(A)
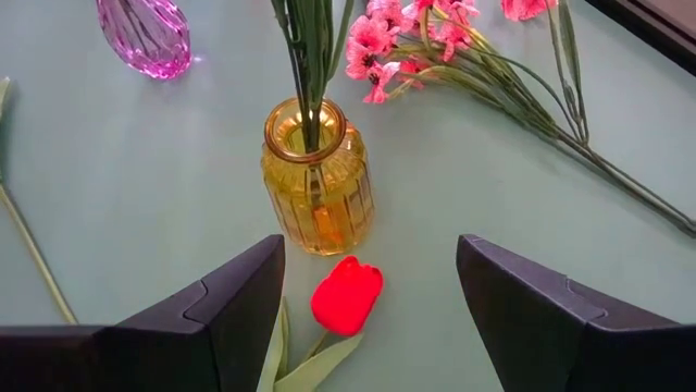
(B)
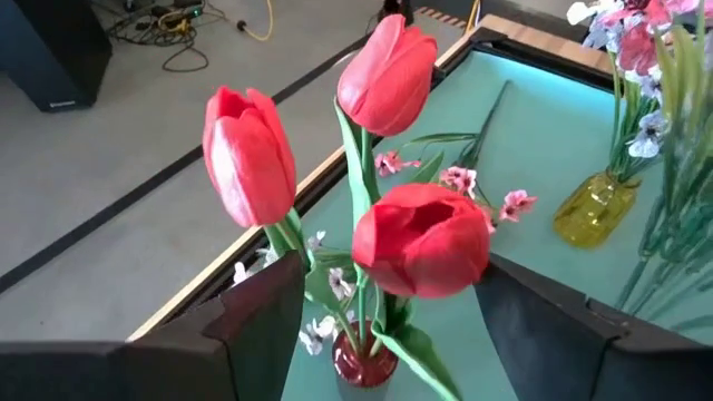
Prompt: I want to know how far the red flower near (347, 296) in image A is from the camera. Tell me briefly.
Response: 21.7 cm.

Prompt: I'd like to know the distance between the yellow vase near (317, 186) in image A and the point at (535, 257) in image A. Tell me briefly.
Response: roughly 16.8 cm

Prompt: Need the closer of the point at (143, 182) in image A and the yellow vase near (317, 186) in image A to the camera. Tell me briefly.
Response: The yellow vase near (317, 186) in image A.

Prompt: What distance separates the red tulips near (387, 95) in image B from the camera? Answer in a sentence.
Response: I'd say 14.1 cm.

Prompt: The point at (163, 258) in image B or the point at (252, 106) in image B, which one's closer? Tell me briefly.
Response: Going with the point at (252, 106) in image B.

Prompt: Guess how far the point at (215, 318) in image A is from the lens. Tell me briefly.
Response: 6.1 cm from the camera.

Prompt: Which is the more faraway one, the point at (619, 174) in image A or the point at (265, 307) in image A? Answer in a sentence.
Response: The more distant is the point at (619, 174) in image A.

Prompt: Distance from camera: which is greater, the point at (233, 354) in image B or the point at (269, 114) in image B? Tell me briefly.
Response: The point at (269, 114) in image B, I'd say.

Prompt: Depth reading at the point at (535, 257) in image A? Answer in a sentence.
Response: The depth is 24.2 cm.

